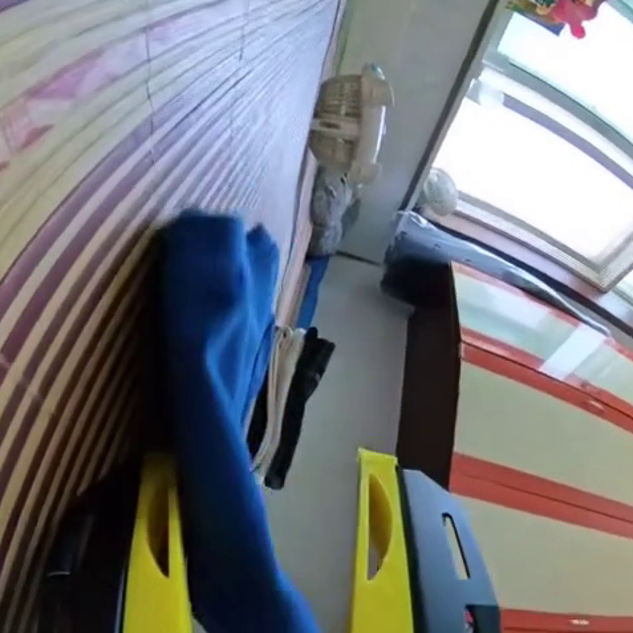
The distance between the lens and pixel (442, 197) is 2.5 meters.
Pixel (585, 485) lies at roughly 1.6 meters from the camera.
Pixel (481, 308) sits 2.1 meters from the camera.
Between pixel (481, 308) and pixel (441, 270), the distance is 0.4 meters.
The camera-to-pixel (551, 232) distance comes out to 2.9 meters.
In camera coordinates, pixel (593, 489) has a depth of 1.6 meters.
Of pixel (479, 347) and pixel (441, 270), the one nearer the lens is pixel (479, 347).
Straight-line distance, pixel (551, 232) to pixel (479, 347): 1.7 meters.
